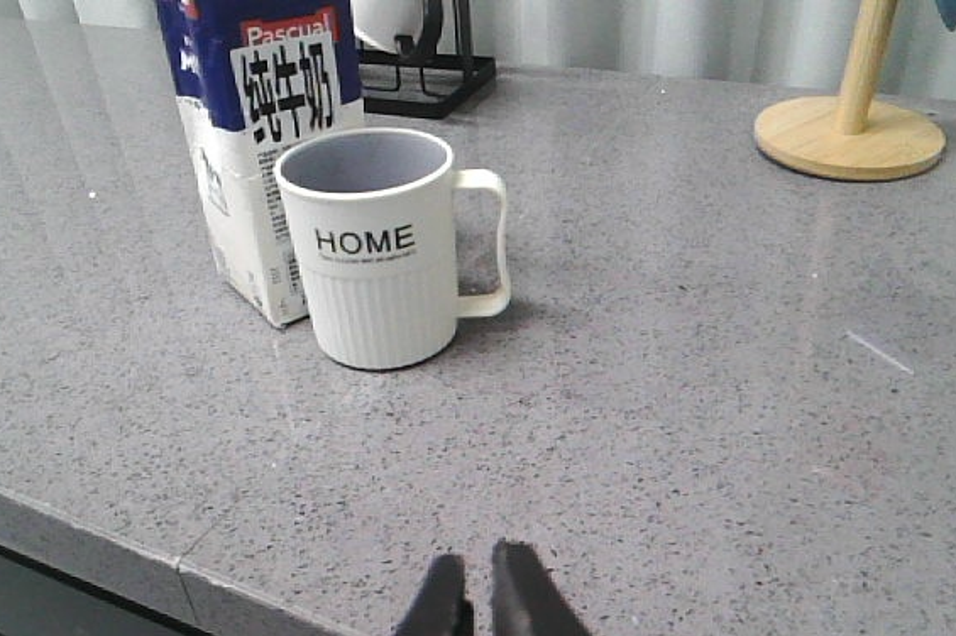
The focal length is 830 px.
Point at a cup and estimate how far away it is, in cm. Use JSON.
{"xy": [371, 317], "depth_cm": 38.1}
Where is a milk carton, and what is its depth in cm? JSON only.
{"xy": [263, 68], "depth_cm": 37.8}
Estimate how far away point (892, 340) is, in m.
0.398
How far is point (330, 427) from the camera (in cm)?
37.5
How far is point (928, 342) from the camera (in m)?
0.395
